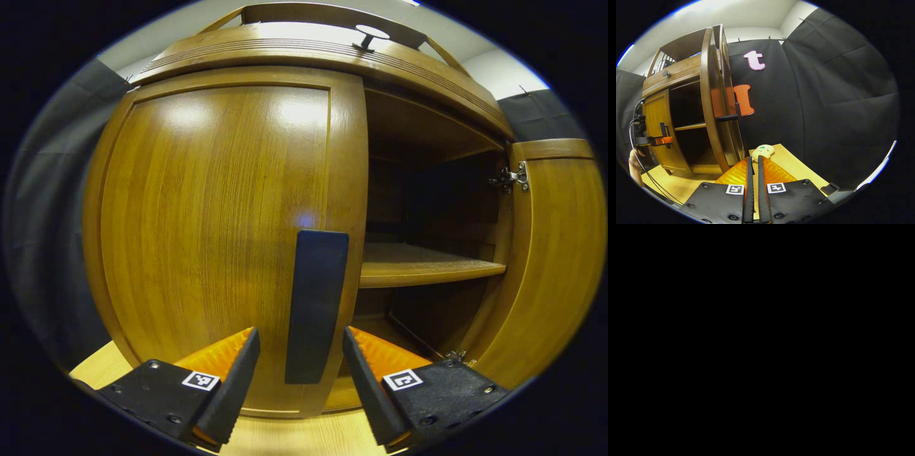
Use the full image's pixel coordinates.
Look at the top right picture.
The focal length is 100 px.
the light wooden table at 791,168 observed depth: 50.0 centimeters
the small pale plush toy at 763,150 or the surface at 786,42 farther away: the surface at 786,42
depth reading for the surface at 829,138: 67.1 centimeters
